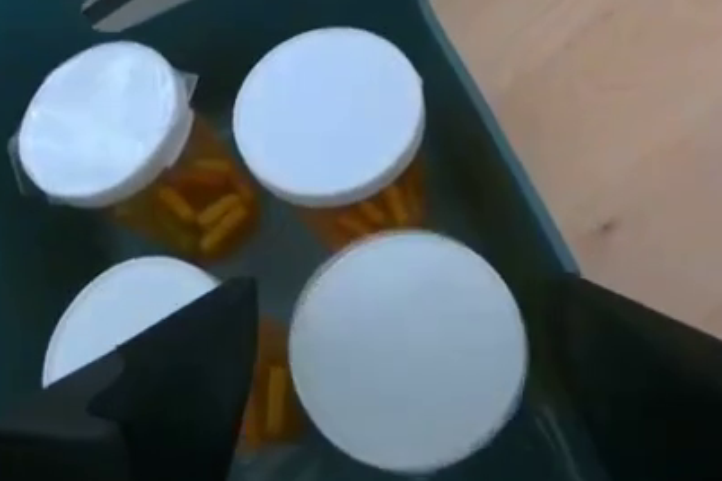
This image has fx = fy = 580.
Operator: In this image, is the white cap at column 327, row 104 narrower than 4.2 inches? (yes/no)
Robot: Yes
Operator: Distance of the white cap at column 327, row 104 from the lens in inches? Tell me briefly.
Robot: 5 inches from the camera.
